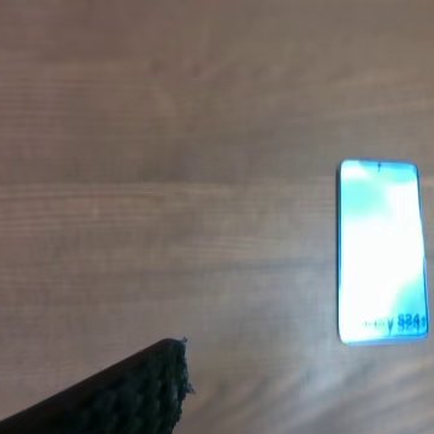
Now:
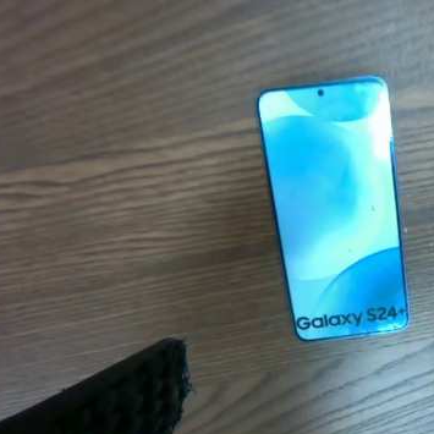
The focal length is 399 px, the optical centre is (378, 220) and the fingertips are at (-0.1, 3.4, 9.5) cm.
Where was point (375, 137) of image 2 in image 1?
[410, 198]
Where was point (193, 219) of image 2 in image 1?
[277, 233]
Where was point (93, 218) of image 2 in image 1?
[205, 222]
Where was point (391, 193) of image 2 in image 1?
[419, 233]
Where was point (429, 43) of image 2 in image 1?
out of view
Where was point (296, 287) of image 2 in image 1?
[345, 292]
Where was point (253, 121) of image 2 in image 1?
[332, 177]
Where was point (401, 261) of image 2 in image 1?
[424, 281]
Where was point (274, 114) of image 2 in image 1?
[349, 173]
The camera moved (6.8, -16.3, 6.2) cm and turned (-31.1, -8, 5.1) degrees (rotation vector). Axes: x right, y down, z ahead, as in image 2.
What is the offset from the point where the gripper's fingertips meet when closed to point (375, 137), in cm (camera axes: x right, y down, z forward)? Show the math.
In image 1: (410, 198)
Lens distortion: small
Without the rotation = (410, 198) rotated by (31.1, 8, -5.1) degrees = (468, -62)
Parallax in y = -62 - 137 = -199 px
Pixels from centre = -62 - 220 = -282 px
Depth = (focal length × move down - pixels from centre × move ahead) / parallax = (399 × (-16.3) - (-282) × 6.2) / (-199) = (-6503.7 - (-1748.4)) / (-199) = -4755.3 / (-199) = 23.9 cm
Right of the camera = (x - centre x) × depth / focal length = (375 - 378) × 23.9 / 399 = -0.2 cm
Down from the camera = (y - centre y) × depth / focal length = (137 - 220) × 23.9 / 399 = -5.0 cm
Offset = (right, down, depth) - fingertips = (-0.2, -5.0, 23.9) - (-0.1, 3.4, 9.5) = (-0.1, -8.4, 14.4) cm
Between the fingers? no
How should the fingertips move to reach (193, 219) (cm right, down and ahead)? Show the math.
In image 1: (277, 233)
Lens distortion: small
Without the rotation = (277, 233) rotated by (31.1, 8, -5.1) degrees = (317, 8)
Parallax in y = 8 - 219 = -211 px
Pixels from centre = 8 - 220 = -212 px
Depth = (focal length × move down - pixels from centre × move ahead) / parallax = (399 × (-16.3) - (-212) × 6.2) / (-211) = (-6503.7 - (-1314.4)) / (-211) = -5189.3 / (-211) = 24.6 cm
Right of the camera = (x - centre x) × depth / focal length = (193 - 378) × 24.6 / 399 = -11.4 cm
Down from the camera = (y - centre y) × depth / focal length = (219 - 220) × 24.6 / 399 = -0.1 cm
Offset = (right, down, depth) - fingertips = (-11.4, -0.1, 24.6) - (-0.1, 3.4, 9.5) = (-11.3, -3.5, 15.1) cm
Between the fingers? no
